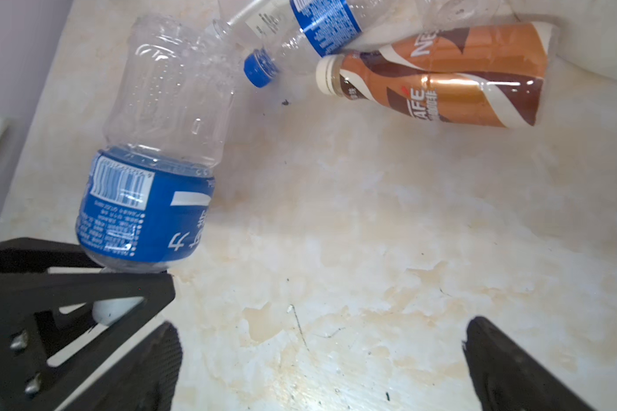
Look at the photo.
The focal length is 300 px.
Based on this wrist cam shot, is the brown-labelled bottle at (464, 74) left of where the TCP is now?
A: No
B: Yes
A: No
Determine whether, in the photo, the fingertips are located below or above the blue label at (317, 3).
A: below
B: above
A: below
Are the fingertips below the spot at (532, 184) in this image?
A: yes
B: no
A: yes
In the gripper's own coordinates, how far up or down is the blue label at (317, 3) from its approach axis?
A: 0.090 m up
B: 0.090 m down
A: 0.090 m up
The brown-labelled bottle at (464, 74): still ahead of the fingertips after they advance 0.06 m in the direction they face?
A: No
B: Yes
B: Yes
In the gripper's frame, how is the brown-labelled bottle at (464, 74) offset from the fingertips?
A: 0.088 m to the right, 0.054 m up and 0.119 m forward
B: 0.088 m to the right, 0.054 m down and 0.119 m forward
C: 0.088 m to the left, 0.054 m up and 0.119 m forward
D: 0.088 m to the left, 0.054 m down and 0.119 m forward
A: 0.088 m to the right, 0.054 m up and 0.119 m forward
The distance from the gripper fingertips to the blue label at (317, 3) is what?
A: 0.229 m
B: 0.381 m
A: 0.229 m
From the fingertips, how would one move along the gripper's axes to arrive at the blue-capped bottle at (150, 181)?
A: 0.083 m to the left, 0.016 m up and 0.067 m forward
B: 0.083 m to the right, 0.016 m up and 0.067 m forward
A: 0.083 m to the left, 0.016 m up and 0.067 m forward
